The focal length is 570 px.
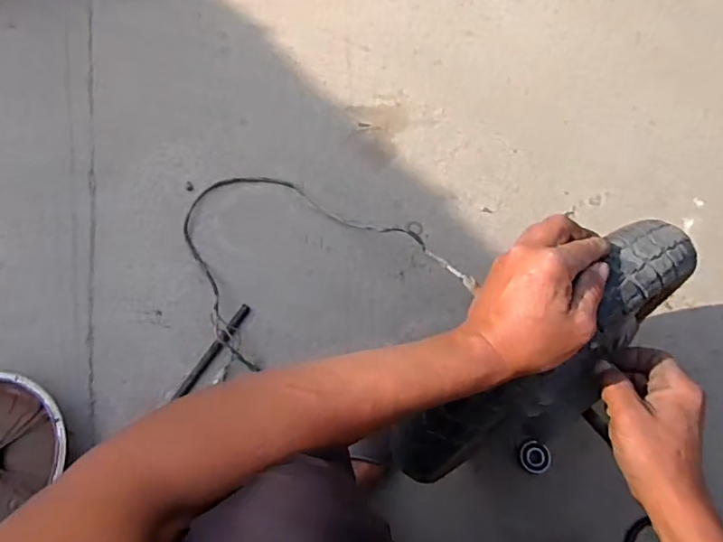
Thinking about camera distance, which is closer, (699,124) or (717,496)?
(717,496)

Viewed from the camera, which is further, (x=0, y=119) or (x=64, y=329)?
(x=0, y=119)

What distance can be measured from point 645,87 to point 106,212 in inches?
33.29

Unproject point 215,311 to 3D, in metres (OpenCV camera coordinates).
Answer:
(-0.194, 0.054, 0.761)

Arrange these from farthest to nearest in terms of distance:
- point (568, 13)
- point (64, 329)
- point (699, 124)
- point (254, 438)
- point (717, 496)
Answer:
point (568, 13), point (699, 124), point (64, 329), point (717, 496), point (254, 438)

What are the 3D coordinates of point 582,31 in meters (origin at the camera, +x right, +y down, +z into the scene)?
(0.364, -0.395, 0.941)

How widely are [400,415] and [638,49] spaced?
83.1cm

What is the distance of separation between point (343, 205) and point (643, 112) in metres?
0.485

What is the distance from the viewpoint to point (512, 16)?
3.134 ft

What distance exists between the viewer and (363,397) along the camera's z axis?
0.360 m

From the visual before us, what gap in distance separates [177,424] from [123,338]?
509 mm

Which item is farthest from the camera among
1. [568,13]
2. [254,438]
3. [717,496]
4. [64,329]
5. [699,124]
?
[568,13]

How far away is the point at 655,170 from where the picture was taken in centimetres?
85.6

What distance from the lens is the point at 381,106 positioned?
912 mm

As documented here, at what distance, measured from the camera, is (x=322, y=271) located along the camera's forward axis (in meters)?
0.814

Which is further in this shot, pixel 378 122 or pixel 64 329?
pixel 378 122

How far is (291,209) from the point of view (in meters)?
0.840

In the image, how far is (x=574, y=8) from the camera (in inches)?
37.70

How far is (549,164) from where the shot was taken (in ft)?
2.867

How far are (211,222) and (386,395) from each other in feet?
1.779

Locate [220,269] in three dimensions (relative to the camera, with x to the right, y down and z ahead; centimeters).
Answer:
(-19.8, -0.2, 79.8)

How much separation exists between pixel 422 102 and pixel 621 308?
1.867 feet

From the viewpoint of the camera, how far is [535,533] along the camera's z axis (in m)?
0.702
